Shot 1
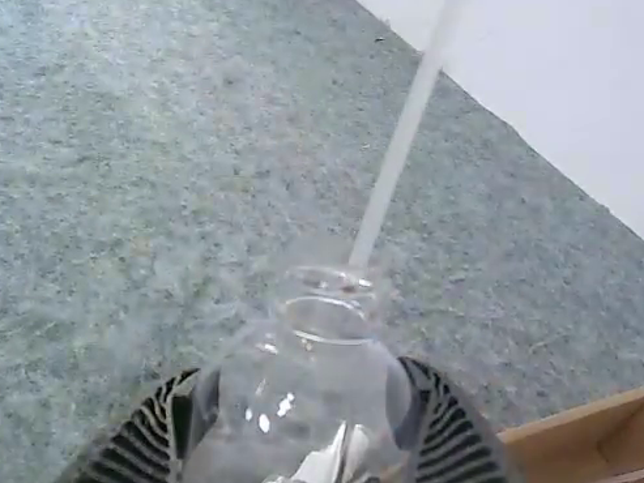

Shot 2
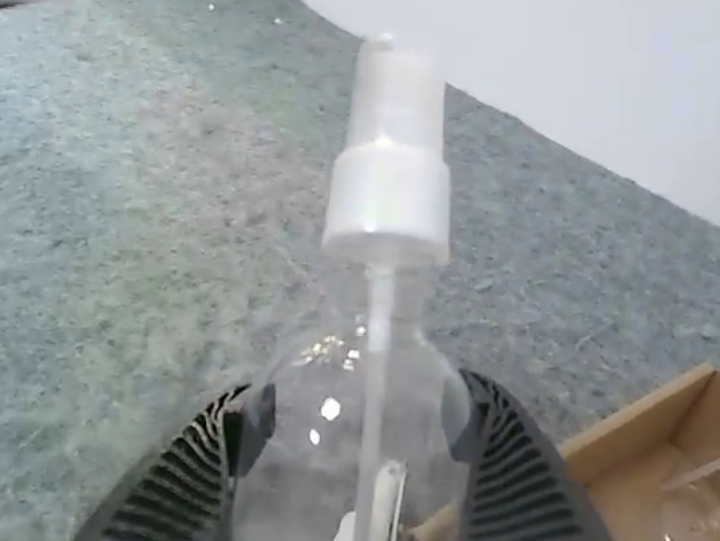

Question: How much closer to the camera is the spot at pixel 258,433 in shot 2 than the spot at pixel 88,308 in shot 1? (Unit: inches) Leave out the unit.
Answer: 6.1

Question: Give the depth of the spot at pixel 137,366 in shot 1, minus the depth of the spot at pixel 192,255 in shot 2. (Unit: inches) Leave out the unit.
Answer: -2.5

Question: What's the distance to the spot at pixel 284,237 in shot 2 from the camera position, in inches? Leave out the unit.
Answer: 13.0

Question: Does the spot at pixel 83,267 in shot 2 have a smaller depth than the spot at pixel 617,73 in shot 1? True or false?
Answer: true

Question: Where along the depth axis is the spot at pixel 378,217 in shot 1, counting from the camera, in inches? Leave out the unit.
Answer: 13.8

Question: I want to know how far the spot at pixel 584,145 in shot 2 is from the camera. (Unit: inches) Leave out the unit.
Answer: 18.2

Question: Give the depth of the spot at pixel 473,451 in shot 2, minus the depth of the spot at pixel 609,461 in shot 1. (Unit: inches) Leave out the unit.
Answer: -7.1

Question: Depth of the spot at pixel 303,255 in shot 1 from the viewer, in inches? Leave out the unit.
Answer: 12.4

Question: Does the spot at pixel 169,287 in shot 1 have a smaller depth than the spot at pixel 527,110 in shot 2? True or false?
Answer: true

